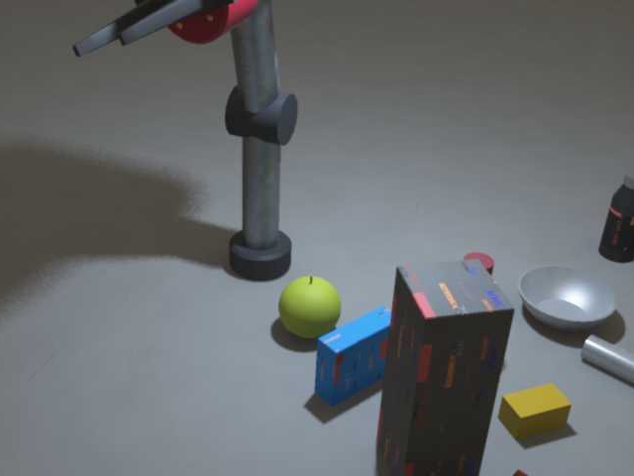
[INFO] Euclidean point (459, 381)–the block at (534, 411): 155 mm
[INFO] est. distance the box at (352, 356) to point (130, 226): 415 mm
[INFO] shallower of point (500, 368) and the block at (534, 411): point (500, 368)
[INFO] foreground pick, point (459, 381) vs the box at (352, 356): point (459, 381)
[INFO] farther one between point (102, 152) and point (130, 226): point (102, 152)
[INFO] point (9, 377) depth from viewpoint: 814 mm
